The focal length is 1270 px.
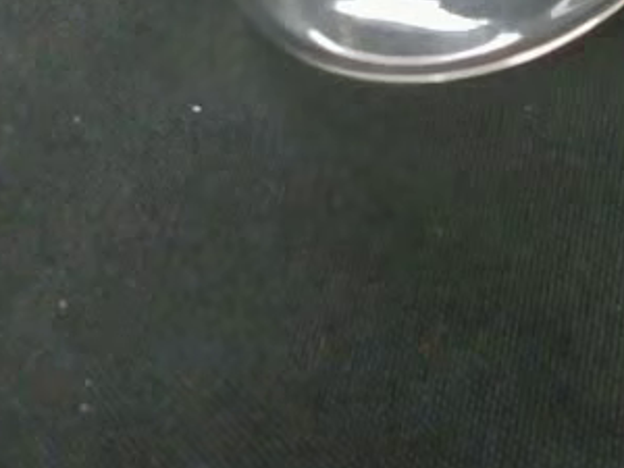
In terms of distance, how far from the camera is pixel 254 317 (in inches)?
5.55

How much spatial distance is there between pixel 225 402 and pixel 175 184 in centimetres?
3.2

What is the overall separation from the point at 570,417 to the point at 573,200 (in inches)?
1.03

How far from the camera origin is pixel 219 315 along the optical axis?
14.2 centimetres

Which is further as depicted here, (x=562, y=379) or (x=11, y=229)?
(x=11, y=229)

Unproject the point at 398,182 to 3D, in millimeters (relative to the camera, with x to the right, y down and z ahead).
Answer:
(10, -6, 146)

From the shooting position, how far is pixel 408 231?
0.141m

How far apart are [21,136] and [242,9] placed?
0.108 ft

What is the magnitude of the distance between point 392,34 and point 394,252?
0.098ft

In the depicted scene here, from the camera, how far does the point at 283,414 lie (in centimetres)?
13.3

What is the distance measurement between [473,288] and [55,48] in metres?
0.074

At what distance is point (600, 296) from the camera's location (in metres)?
0.129

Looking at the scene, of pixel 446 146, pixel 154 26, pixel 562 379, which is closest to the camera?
pixel 562 379

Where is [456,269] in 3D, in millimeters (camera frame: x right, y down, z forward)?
(16, 4, 137)

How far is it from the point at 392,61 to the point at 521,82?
0.016 meters

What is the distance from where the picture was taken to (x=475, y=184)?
0.142 metres

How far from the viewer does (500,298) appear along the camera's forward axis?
133 mm

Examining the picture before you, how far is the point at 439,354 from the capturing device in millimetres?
131

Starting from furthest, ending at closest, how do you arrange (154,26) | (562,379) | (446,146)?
(154,26)
(446,146)
(562,379)

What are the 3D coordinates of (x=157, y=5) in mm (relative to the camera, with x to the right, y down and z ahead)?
(-21, -31, 176)

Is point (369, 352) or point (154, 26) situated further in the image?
point (154, 26)

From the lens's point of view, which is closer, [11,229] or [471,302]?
[471,302]

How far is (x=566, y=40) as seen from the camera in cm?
15.0
